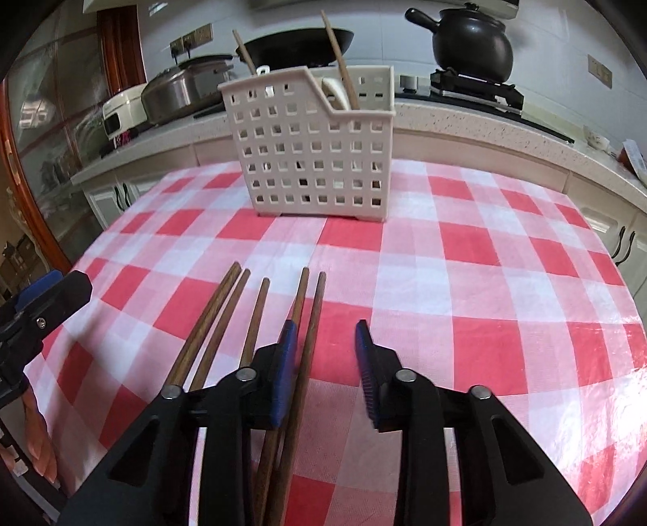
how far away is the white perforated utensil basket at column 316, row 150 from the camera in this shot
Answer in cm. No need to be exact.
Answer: 20
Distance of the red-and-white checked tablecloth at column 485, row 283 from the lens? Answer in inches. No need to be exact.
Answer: 7
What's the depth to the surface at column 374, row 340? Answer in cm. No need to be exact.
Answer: 15
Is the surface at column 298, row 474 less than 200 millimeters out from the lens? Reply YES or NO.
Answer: YES.
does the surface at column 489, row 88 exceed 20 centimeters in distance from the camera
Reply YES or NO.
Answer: YES.
